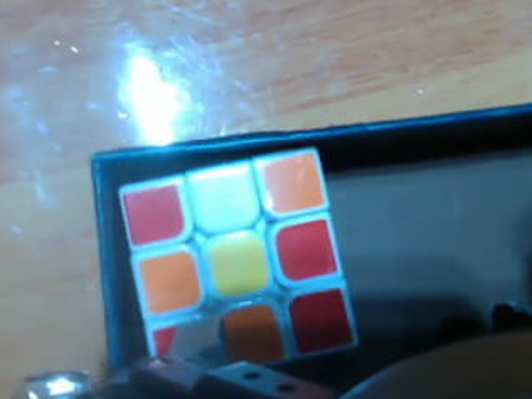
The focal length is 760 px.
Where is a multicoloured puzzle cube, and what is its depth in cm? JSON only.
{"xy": [229, 223], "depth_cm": 20.0}
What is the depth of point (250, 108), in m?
0.27
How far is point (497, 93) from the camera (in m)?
0.27
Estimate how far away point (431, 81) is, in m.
0.27
